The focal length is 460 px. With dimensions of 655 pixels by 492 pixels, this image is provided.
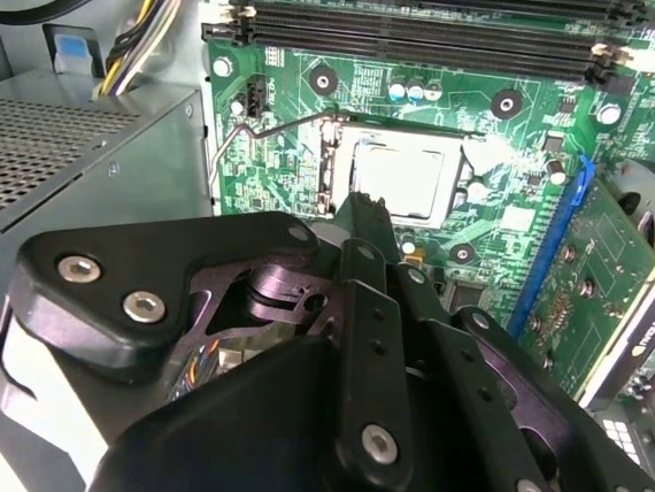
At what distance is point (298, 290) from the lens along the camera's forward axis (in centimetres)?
11.4

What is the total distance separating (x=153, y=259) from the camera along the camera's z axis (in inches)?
3.23

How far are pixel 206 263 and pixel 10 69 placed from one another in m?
0.212

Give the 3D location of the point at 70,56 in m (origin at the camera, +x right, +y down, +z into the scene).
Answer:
(-0.121, -0.089, 0.214)

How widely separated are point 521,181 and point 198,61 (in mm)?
154

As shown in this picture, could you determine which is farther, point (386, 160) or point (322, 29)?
point (386, 160)

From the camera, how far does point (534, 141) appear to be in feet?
0.622

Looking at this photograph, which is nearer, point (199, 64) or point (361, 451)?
point (361, 451)

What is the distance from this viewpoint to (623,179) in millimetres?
163

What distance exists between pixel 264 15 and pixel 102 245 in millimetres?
132

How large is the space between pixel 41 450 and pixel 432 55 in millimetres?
189

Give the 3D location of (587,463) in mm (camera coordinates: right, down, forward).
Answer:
(49, 41, 84)

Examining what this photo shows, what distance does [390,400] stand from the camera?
0.235 feet

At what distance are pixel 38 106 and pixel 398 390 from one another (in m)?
0.187

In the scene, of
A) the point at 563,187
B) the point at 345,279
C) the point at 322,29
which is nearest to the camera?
the point at 345,279

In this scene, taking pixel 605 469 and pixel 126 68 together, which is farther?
pixel 126 68

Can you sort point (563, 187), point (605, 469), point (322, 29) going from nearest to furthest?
point (605, 469) < point (322, 29) < point (563, 187)

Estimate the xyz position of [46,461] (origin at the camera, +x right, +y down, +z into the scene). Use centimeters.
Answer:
(-8.8, 6.8, 14.1)

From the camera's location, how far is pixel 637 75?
6.02 inches

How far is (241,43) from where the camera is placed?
0.175m

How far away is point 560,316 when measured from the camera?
18.9cm

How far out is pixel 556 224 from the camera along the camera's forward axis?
0.660 feet

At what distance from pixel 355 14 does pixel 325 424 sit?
153mm
